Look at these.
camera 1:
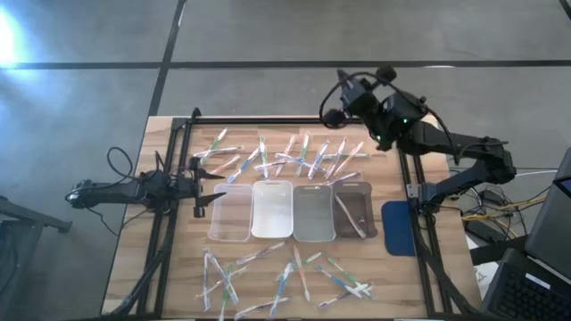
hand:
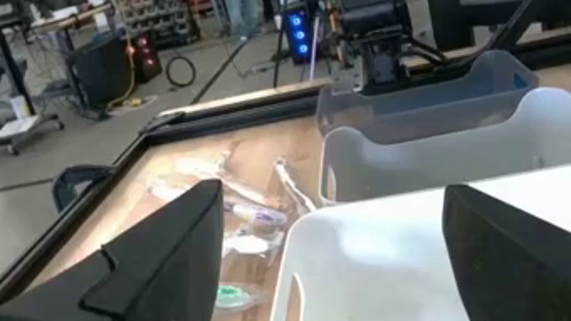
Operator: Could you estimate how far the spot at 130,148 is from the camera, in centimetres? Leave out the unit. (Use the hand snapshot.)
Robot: 74.1
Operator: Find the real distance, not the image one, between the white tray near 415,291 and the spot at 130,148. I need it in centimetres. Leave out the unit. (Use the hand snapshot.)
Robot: 49.9
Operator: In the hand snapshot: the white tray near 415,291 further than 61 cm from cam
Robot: no
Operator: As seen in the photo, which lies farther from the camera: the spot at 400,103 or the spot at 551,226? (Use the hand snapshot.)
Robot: spot at 400,103
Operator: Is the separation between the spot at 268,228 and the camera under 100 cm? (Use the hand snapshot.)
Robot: yes
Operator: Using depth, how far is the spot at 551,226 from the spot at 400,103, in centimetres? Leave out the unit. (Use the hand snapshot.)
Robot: 48.6
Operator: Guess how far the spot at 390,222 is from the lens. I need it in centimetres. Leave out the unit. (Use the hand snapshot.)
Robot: 32.9
